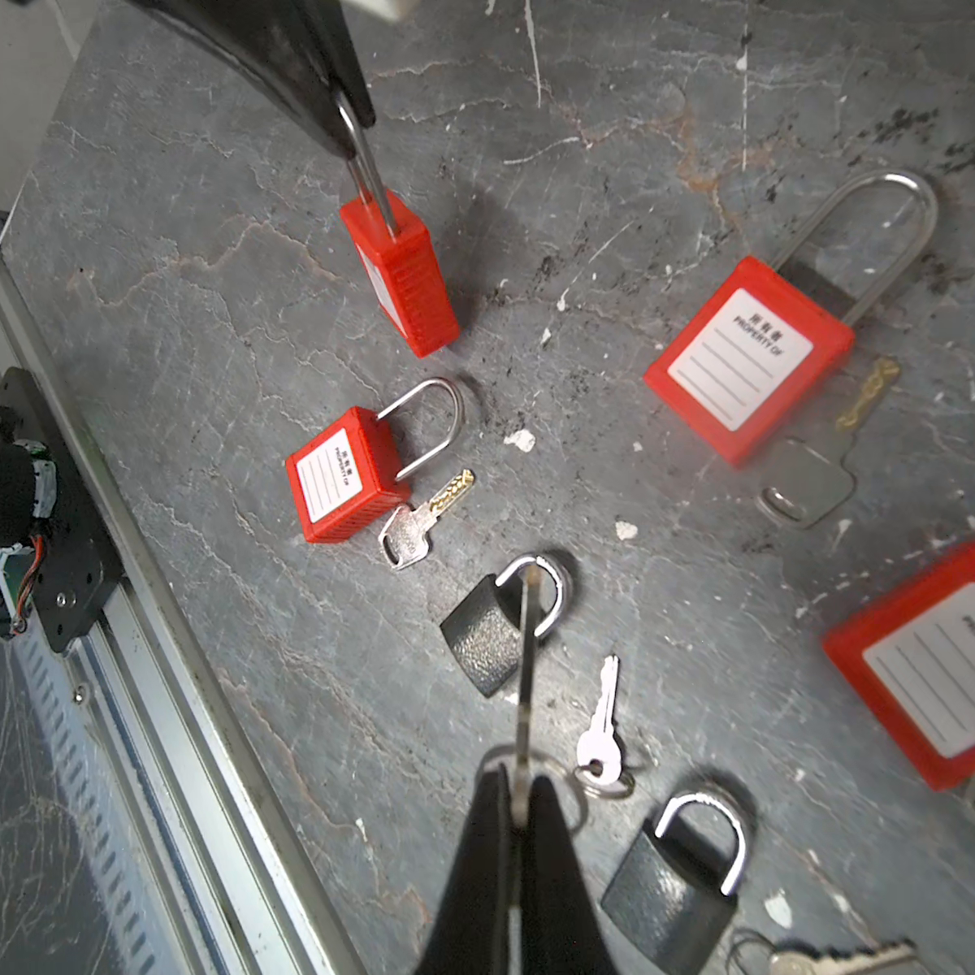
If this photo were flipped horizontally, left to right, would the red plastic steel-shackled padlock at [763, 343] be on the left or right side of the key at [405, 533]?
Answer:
left
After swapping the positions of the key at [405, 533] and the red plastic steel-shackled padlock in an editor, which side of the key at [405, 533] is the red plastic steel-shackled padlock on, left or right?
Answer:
left
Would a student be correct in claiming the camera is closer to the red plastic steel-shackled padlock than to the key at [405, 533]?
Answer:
yes
